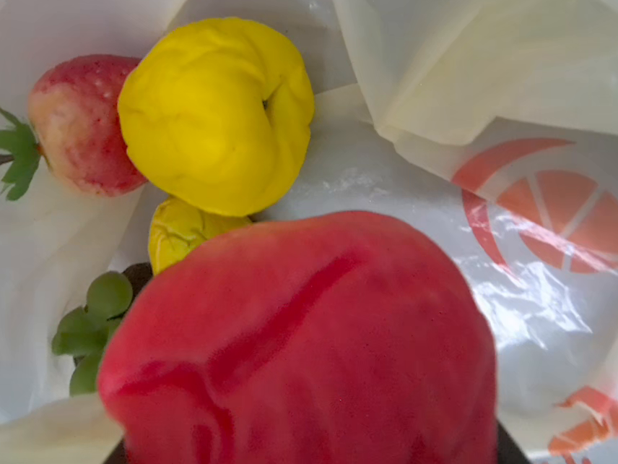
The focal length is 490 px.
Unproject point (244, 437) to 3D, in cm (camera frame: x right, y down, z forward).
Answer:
(-0.9, 2.5, 7.1)

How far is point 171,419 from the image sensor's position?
73 millimetres

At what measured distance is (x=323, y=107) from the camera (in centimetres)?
19.9

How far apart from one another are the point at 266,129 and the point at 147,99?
40 mm

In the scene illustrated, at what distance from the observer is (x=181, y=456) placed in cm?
7.2

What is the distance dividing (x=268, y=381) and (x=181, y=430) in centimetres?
1.3

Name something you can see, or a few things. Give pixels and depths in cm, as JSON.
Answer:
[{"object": "strawberry", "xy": [84, 134], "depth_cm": 19.6}, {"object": "red fruit", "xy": [300, 396], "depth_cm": 7.1}, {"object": "yellow fruit", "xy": [216, 116], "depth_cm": 15.1}]

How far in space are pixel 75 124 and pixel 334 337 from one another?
0.166m

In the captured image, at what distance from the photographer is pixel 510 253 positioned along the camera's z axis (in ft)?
0.588

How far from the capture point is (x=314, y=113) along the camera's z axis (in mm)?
183

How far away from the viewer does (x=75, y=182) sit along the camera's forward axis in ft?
0.689

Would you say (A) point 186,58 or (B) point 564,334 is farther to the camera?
(B) point 564,334

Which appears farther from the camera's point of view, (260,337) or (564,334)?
(564,334)

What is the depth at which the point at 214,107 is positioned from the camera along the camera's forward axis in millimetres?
151

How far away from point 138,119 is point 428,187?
0.109 meters

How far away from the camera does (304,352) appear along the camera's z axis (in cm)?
7.3

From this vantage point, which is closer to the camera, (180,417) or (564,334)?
(180,417)

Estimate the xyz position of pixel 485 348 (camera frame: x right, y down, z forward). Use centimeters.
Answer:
(2.8, 1.7, 8.1)
